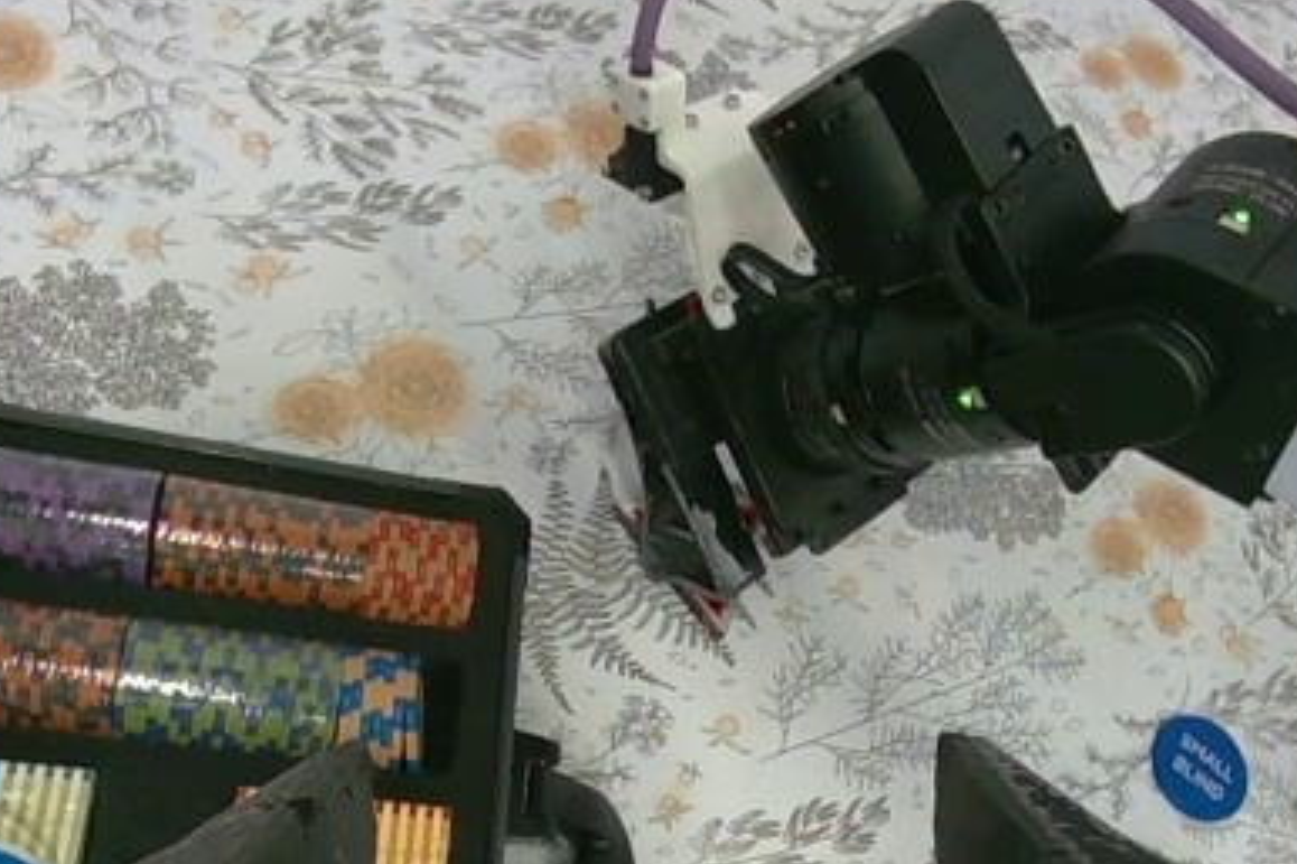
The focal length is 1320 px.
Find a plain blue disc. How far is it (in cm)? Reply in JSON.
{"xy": [1204, 764], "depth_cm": 58.9}
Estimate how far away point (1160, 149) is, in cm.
74.1
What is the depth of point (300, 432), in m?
0.52
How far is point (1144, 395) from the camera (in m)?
0.31
